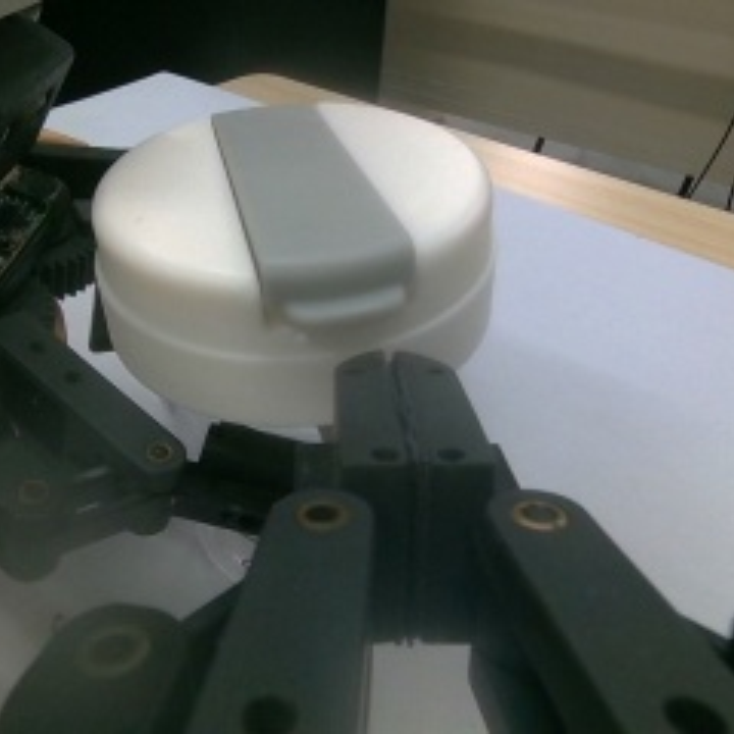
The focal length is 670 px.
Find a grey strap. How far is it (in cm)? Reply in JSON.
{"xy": [307, 215], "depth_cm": 9.6}
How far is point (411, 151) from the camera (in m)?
0.12
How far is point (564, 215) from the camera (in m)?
0.34
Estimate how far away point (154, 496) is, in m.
0.12
